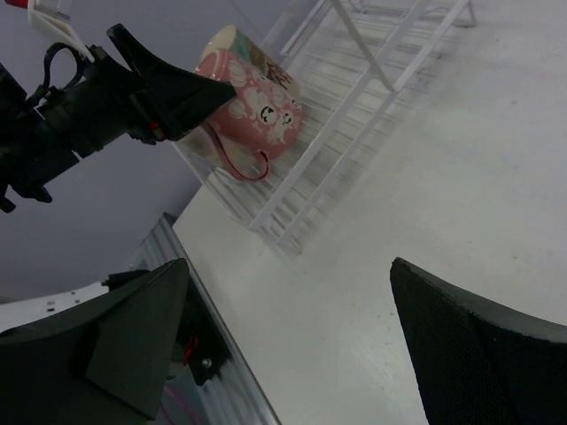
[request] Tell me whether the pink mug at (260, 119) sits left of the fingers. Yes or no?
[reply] Yes
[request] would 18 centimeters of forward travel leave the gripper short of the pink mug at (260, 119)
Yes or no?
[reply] Yes
